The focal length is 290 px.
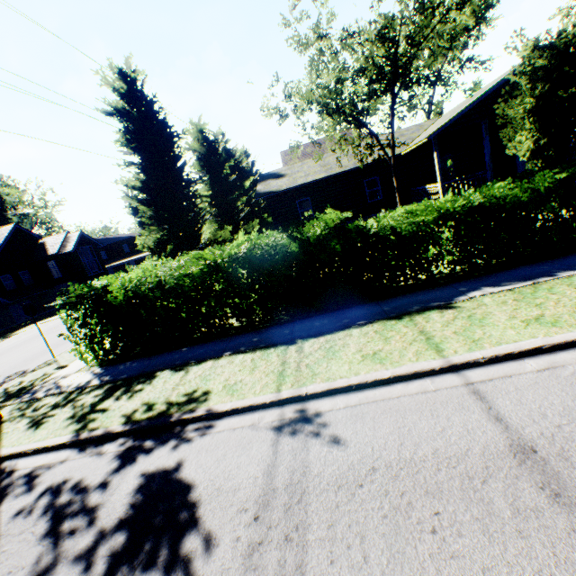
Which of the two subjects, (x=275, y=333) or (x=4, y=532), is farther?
(x=275, y=333)

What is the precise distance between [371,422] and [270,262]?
461 centimetres

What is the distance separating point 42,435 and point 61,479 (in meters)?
1.86

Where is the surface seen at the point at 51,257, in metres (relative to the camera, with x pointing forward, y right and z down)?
(32.91, -26.99, -3.44)

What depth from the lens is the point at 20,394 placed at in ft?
27.6

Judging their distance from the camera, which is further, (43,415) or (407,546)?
(43,415)

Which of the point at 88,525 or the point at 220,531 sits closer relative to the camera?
the point at 220,531

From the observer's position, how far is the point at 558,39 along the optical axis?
9125 millimetres

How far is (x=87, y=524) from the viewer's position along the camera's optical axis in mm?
3527

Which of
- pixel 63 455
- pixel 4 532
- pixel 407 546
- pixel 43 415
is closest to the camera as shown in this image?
pixel 407 546

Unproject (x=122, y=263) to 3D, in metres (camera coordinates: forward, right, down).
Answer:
(51.53, -29.55, -4.43)

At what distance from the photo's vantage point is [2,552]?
3.49 m

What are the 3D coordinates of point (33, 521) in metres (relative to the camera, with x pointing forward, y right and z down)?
(3.82, -3.37, 3.09)

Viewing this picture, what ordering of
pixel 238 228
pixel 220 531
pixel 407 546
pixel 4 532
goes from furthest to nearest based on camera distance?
pixel 238 228, pixel 4 532, pixel 220 531, pixel 407 546

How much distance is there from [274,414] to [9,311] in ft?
130

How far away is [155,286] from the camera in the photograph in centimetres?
792

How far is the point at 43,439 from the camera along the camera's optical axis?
556 cm

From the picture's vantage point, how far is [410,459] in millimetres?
3135

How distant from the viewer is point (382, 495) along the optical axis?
2854 millimetres

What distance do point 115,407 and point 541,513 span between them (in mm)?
6747

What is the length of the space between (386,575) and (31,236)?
45.3 m

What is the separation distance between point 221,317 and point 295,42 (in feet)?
26.9

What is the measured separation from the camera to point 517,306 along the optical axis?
527 centimetres
